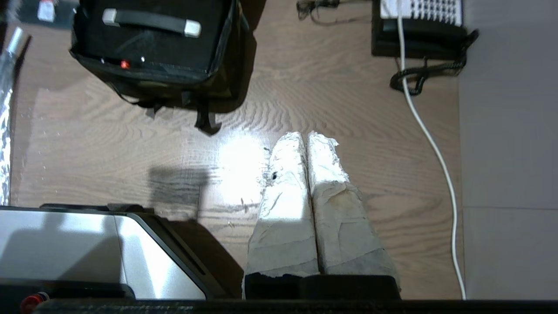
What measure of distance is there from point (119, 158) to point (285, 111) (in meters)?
0.420

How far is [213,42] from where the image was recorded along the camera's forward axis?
0.554 metres

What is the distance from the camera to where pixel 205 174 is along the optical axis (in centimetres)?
67.0

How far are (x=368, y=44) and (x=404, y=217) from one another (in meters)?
0.439

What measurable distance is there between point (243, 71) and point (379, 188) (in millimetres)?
438

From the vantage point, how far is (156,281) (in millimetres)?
415

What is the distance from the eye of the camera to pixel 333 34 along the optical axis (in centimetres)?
72.1

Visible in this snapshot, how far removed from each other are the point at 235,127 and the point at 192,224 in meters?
0.251

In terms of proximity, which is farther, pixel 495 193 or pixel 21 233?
pixel 495 193

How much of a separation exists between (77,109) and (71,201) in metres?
0.228

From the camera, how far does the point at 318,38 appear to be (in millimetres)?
720

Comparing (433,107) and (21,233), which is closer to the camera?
(21,233)

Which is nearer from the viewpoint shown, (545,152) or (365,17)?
(545,152)

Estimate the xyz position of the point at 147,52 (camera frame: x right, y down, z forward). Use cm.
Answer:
(-26.3, -21.1, 55.4)

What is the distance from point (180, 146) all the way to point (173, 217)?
0.169m

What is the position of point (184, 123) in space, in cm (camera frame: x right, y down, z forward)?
(-23.5, -8.8, 69.0)

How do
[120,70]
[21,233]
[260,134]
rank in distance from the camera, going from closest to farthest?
[21,233] → [120,70] → [260,134]

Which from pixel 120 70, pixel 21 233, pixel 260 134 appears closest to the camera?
pixel 21 233

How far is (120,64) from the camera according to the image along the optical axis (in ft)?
1.826

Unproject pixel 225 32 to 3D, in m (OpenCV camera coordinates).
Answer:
(-0.106, -0.249, 0.548)

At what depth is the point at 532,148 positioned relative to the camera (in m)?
0.472

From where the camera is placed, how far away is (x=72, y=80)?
0.713 meters

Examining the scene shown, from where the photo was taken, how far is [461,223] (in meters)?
0.651
